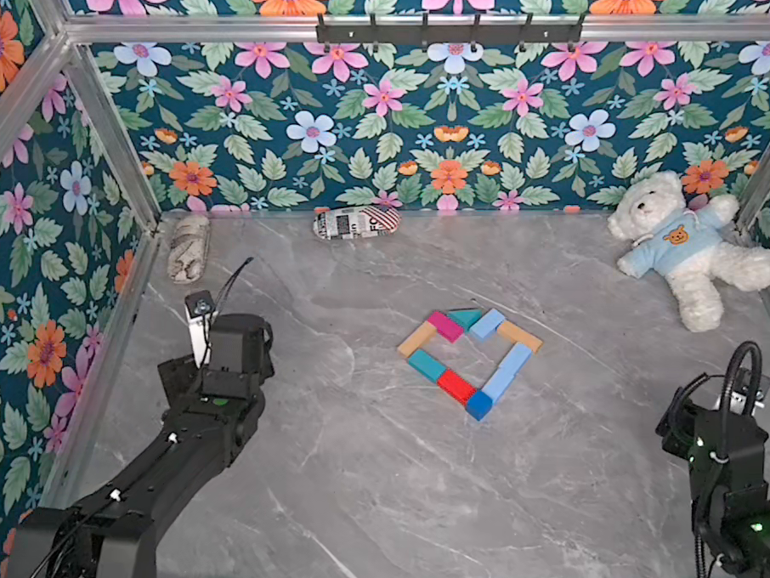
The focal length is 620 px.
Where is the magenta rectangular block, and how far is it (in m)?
(446, 327), 1.050 m
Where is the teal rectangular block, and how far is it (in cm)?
(422, 360), 101.7 cm
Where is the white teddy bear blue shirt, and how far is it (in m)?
(676, 237), 1.077 m
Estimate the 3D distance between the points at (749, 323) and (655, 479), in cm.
35.6
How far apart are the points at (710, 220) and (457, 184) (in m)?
0.45
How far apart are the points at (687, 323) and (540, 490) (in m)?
0.38
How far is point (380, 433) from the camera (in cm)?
94.4
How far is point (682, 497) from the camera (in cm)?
87.8
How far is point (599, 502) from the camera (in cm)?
87.3
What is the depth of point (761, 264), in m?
0.98
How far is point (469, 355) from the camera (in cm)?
102.9
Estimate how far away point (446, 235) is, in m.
1.20
